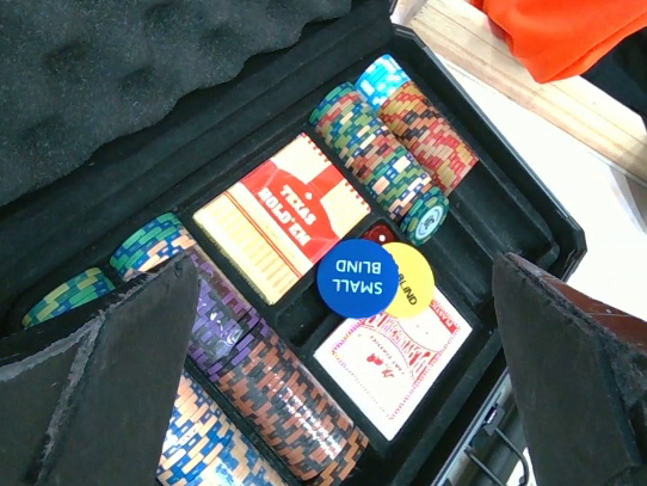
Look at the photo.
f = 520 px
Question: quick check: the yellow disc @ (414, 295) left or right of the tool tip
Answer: right

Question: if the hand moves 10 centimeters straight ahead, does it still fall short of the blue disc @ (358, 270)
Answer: No.

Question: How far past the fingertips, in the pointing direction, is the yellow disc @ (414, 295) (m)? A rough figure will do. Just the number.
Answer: 0.08

